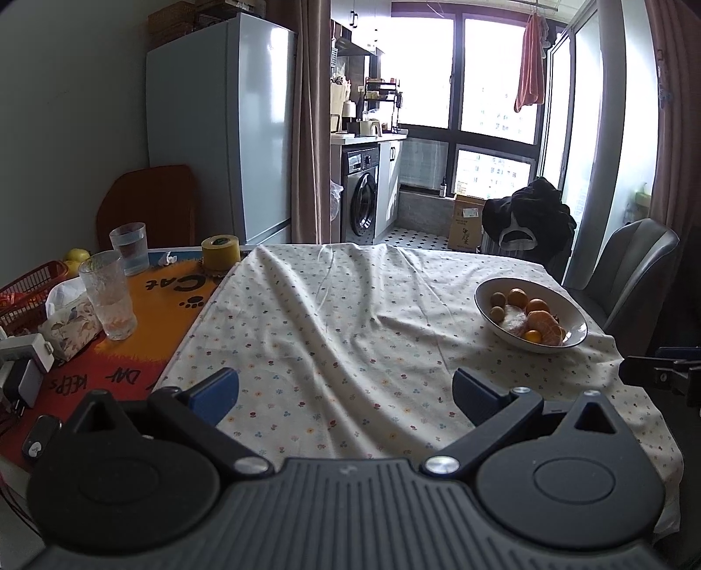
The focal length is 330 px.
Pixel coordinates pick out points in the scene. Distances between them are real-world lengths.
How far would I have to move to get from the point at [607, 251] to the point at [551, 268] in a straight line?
11.9 inches

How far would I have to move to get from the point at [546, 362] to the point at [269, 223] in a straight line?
44.2 inches

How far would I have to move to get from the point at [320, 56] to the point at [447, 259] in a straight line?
43.8 inches

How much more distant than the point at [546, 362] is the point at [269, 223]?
34.1 inches

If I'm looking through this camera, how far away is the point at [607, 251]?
42.5 inches

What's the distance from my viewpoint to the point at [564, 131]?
62.3 inches

